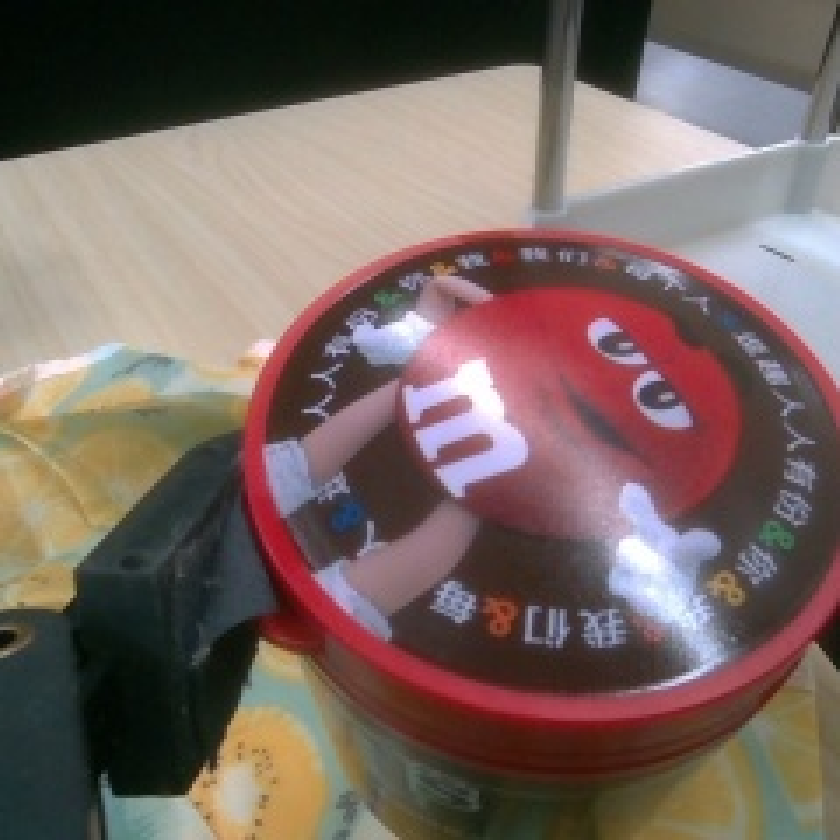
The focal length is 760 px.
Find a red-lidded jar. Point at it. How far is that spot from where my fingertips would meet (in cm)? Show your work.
Where the fingertips would meet: at (521, 463), depth: about 11.2 cm
Red-lidded jar: at (558, 481), depth: about 7.8 cm
Forward = object depth - fingertip depth = 7.8 - 11.2 = -3.4 cm
Right of the fingertips: about 0.1 cm
Down from the fingertips: about 0.0 cm
Distance = sqrt(forward^2 + right^2 + down^2) = sqrt((-3.4)^2 + 0.1^2 + 0.0^2) = 3.4 cm
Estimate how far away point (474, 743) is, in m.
0.068
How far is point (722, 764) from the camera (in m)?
0.133
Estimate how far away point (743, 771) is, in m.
0.132
